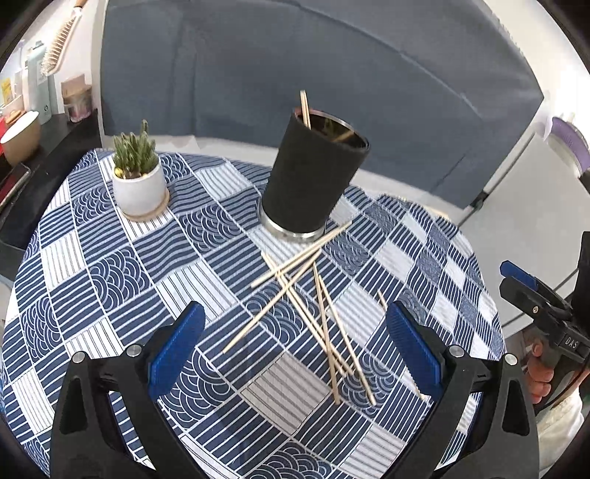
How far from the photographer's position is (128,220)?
0.845 ft

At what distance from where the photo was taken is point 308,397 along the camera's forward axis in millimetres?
205

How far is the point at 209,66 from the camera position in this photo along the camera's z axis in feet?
0.975

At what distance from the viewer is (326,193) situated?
276mm

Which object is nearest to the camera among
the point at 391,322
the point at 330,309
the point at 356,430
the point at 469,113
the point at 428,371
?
the point at 428,371

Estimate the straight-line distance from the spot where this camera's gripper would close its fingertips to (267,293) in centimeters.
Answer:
14.6

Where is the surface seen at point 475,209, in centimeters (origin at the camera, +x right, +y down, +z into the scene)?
(73.1, -12.6, 69.6)

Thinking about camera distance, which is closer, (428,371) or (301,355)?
(428,371)

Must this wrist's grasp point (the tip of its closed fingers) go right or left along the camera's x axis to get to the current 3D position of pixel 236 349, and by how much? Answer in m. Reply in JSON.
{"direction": "left", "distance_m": 0.060}

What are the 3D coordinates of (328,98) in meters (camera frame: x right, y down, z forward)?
(0.068, -0.278, 0.381)

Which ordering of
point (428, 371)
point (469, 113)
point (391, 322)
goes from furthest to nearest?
point (469, 113), point (391, 322), point (428, 371)

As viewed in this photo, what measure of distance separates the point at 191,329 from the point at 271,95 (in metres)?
0.419

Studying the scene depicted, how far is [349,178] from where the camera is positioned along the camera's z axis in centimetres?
27.2

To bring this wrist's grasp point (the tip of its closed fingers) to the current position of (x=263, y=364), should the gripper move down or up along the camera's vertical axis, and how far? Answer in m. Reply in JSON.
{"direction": "down", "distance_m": 0.098}

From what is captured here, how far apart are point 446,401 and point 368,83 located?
0.485m

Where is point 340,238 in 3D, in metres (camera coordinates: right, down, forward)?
(0.076, -0.004, 0.373)

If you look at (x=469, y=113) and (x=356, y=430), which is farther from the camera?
(x=469, y=113)

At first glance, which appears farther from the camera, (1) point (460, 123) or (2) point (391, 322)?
(1) point (460, 123)

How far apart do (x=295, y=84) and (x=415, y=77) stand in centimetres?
25.5

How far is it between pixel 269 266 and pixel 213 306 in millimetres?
91

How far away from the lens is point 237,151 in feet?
1.509

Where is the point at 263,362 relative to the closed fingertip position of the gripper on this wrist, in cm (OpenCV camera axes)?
(-3.3, 9.6, 8.6)

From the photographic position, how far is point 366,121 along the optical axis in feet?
1.400

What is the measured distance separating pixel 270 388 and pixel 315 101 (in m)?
0.470

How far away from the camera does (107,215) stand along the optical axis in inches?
9.74

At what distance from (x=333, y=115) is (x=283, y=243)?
0.959ft

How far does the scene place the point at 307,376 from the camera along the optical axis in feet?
0.724
